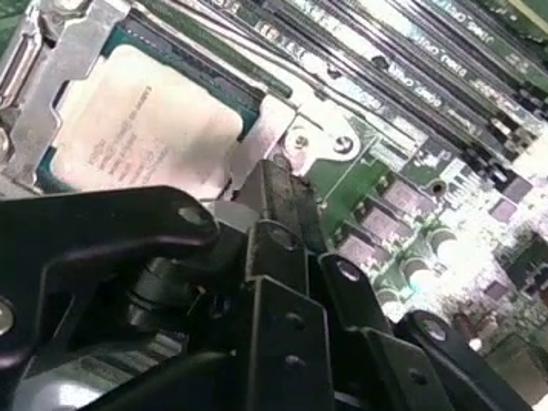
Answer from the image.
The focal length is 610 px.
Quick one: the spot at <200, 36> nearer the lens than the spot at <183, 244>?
Nope
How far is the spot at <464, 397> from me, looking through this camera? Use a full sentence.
The camera sees the spot at <464, 397> at a depth of 106 mm.
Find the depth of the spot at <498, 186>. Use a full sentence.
From the viewpoint of this photo, the spot at <498, 186> is 167 mm away.
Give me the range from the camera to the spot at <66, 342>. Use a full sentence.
Relative to the camera, the spot at <66, 342> sits at a depth of 96 mm.
